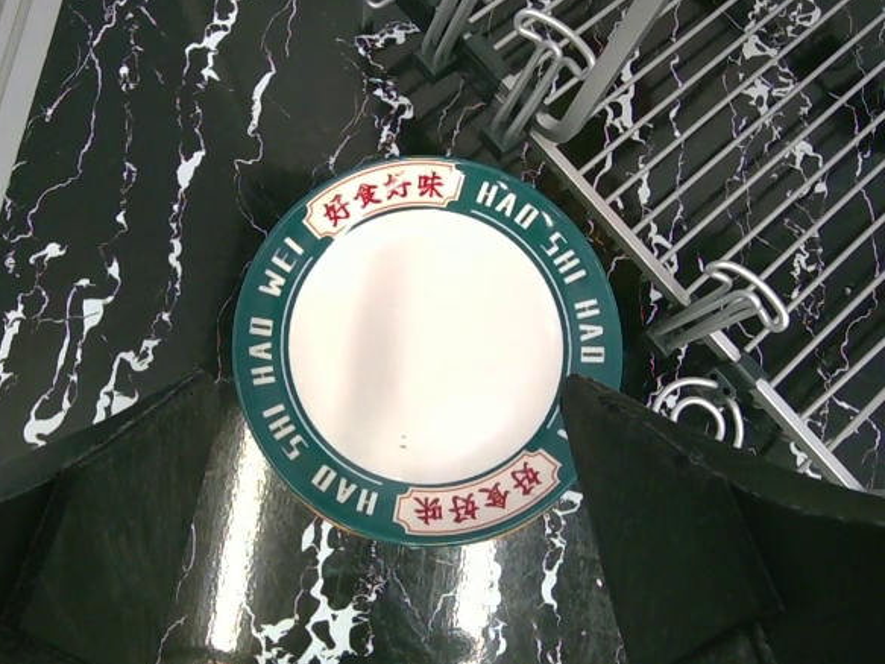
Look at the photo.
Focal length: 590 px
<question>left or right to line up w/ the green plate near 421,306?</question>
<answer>Right</answer>
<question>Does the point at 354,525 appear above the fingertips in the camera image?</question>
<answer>No</answer>
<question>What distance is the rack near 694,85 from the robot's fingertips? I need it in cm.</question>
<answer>About 38.7cm</answer>
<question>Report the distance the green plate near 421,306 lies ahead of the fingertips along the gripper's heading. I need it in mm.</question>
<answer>About 130mm</answer>
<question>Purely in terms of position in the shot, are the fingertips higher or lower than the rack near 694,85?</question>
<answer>Lower</answer>
